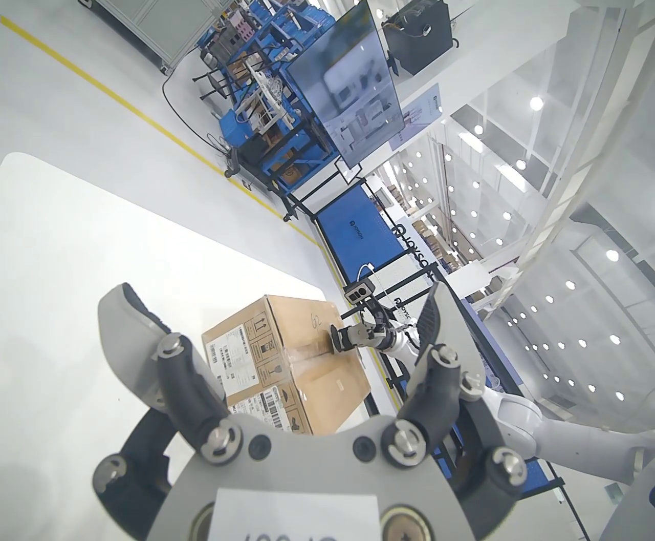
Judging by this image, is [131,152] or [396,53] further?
[396,53]

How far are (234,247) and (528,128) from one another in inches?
197.15

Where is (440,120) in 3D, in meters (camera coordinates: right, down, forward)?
(1.949, -2.360, 3.627)

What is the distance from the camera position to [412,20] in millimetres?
2704

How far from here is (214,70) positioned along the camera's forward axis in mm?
3535

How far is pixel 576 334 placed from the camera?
4.217 m

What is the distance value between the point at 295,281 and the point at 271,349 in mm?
572

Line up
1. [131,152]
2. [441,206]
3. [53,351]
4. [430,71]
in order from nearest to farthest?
1. [53,351]
2. [131,152]
3. [430,71]
4. [441,206]

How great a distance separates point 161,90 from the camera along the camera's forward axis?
234.6cm

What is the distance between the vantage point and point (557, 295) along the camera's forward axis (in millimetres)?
4500

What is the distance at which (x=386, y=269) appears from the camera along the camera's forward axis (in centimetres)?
355.2

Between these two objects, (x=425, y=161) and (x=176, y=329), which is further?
(x=425, y=161)

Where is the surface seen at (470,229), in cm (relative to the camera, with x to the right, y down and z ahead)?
(359.2, -103.6, 549.8)

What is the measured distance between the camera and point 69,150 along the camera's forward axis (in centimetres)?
112.6

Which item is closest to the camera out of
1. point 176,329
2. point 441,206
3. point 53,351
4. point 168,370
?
point 168,370

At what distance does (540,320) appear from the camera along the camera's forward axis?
197.43 inches

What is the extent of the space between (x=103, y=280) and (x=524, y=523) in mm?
3755

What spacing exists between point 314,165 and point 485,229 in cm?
422.7

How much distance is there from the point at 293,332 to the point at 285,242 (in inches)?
99.29

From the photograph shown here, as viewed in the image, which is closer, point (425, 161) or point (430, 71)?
point (430, 71)

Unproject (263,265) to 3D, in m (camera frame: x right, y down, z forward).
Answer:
(-0.159, -0.032, 0.794)

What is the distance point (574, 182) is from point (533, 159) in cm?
72.7

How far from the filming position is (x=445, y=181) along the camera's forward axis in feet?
16.975
